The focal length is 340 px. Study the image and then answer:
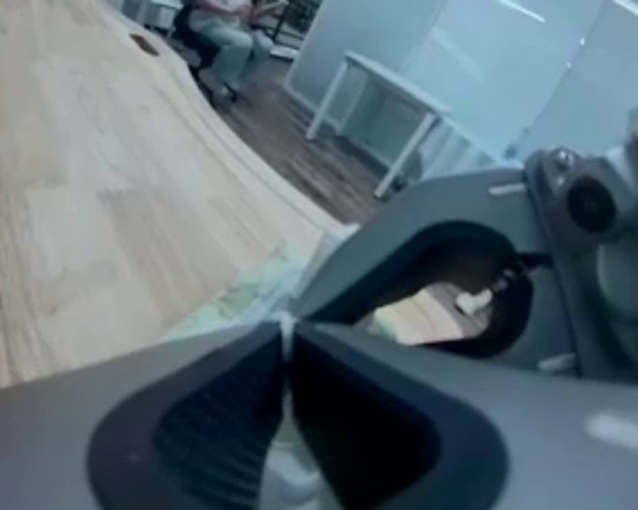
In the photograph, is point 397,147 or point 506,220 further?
point 397,147

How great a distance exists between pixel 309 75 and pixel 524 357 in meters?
3.72

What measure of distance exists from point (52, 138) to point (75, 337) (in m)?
0.20

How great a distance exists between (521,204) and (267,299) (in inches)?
4.68

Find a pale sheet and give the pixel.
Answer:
[291, 486]

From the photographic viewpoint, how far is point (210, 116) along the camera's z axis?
434mm

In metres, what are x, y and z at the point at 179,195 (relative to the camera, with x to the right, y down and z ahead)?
(-0.127, -0.051, 0.290)

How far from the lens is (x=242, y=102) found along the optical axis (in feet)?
8.62

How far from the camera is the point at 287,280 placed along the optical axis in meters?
0.18

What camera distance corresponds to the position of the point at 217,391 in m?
0.08

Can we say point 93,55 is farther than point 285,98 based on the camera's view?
No

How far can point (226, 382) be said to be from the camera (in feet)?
0.28

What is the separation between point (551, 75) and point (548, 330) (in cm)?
298.9

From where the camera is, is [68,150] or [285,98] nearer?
[68,150]

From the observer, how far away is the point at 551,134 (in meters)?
2.29

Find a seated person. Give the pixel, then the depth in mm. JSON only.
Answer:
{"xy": [226, 3], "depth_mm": 1674}

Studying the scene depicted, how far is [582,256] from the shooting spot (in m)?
0.11

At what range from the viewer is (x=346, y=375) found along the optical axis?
0.09 meters

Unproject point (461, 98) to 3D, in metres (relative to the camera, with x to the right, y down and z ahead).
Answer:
(1.237, -1.256, 2.575)
